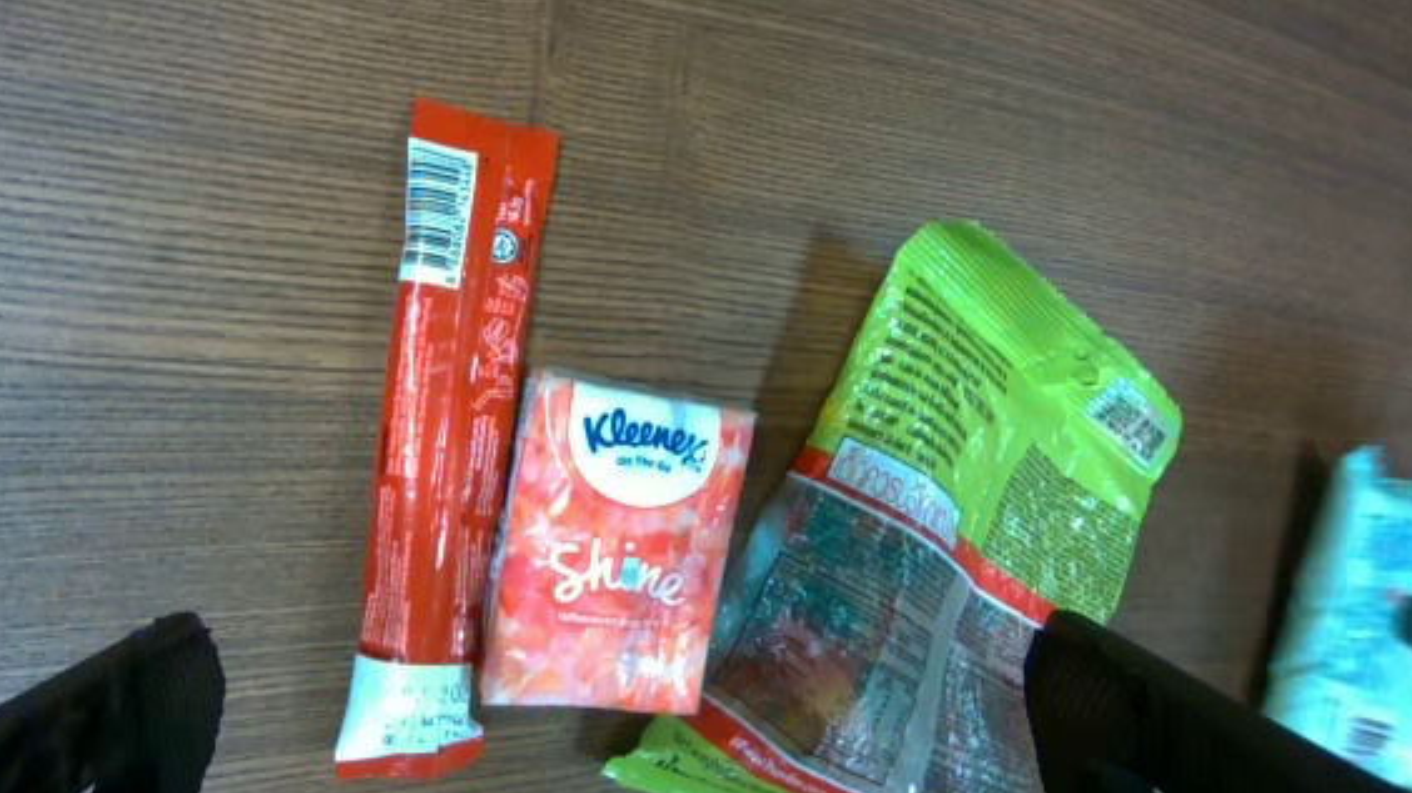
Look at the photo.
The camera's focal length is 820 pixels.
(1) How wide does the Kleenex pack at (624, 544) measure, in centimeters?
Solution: Around 5 cm.
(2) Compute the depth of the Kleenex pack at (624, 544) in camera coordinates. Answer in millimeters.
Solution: Around 181 mm.
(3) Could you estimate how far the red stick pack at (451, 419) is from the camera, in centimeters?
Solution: Around 18 cm.
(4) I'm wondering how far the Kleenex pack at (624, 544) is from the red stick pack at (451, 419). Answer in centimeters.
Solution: Around 5 cm.
